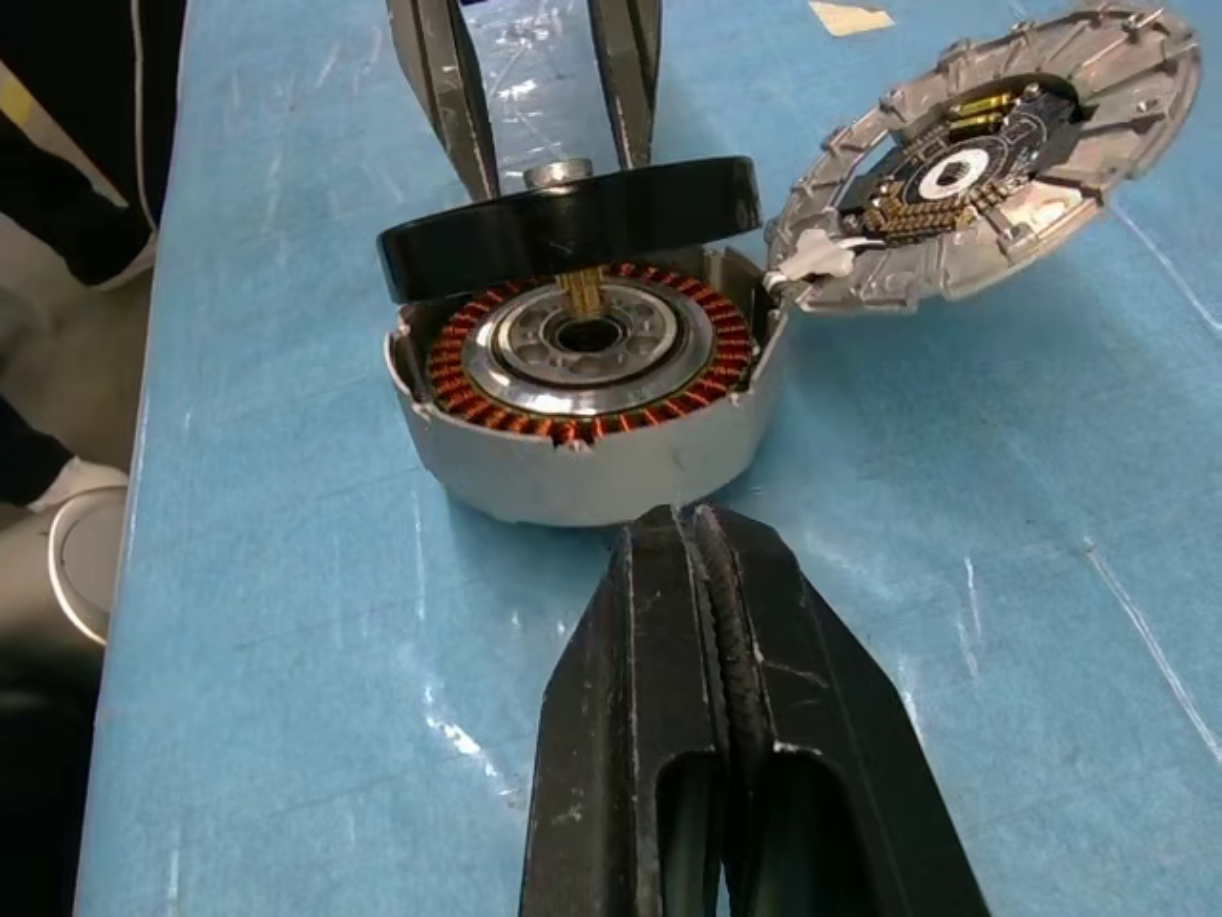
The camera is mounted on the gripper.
I need to know which is nearer the camera, the housing or the rotor.
The rotor
Could you tell me how long the rotor is in the real world? Round it.
Approximately 3 inches
